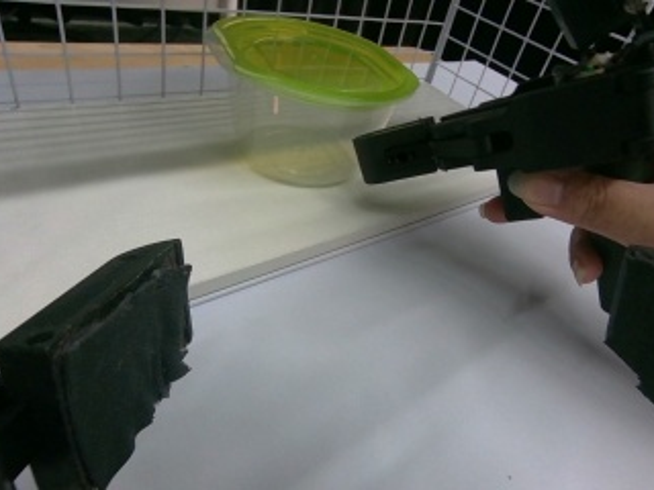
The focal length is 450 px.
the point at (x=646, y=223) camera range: 0.15 meters
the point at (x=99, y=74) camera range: 0.31 meters
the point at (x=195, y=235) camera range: 0.20 meters
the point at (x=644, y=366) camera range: 0.08 meters
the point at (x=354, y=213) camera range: 0.24 meters
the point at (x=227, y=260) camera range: 0.20 meters
